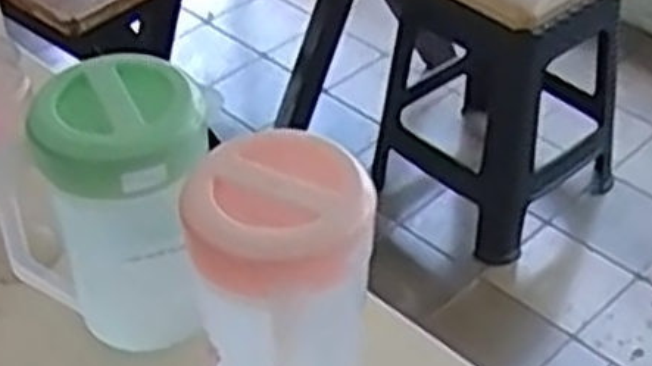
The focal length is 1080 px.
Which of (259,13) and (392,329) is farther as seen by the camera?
(259,13)

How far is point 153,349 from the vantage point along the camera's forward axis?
0.88 meters

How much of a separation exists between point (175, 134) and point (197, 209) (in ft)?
0.31

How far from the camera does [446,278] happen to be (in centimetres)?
198.0

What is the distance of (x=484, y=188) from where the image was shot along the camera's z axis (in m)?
1.92

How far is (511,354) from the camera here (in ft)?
6.05

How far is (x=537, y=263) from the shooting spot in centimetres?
211.1

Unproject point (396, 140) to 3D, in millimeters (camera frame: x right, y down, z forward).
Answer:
(136, -82, 2074)

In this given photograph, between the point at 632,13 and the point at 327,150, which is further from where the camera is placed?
the point at 632,13

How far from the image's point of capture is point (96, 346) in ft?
2.91

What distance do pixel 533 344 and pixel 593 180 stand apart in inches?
16.95

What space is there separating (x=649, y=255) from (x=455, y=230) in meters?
0.37

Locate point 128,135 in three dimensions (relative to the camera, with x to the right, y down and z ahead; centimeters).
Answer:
(-13.9, -3.3, 75.4)

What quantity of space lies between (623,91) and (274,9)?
0.93m

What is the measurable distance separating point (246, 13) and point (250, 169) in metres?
2.22

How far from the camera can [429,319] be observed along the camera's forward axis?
1.88m

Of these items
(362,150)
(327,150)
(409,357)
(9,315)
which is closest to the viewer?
(327,150)

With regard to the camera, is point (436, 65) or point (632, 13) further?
point (632, 13)

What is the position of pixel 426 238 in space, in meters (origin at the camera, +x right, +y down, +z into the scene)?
(0.198, 0.111, 2.133)

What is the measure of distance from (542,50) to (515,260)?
45.8 cm

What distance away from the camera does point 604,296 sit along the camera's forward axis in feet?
6.53

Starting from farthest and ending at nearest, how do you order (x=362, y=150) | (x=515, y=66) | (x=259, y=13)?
(x=259, y=13) > (x=362, y=150) > (x=515, y=66)

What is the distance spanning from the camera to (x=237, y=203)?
715 millimetres
